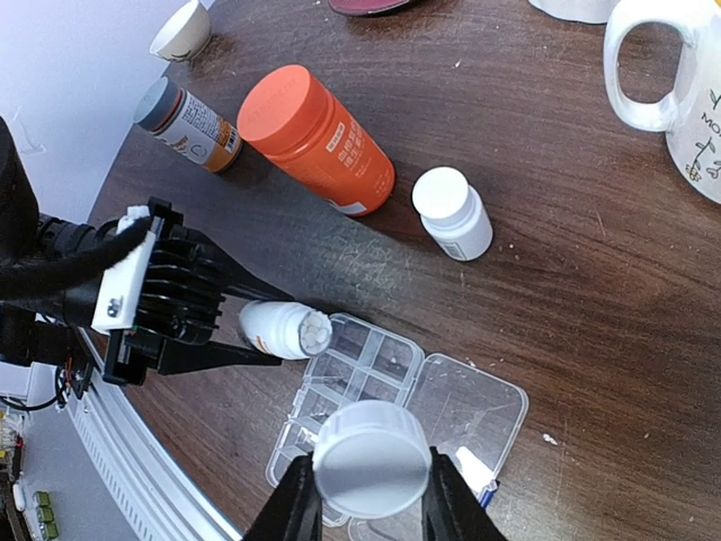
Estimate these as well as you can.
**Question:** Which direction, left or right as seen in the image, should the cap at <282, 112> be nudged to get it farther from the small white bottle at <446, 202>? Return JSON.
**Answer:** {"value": "left"}

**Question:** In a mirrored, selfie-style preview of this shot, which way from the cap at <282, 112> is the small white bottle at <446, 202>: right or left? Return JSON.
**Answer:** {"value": "left"}

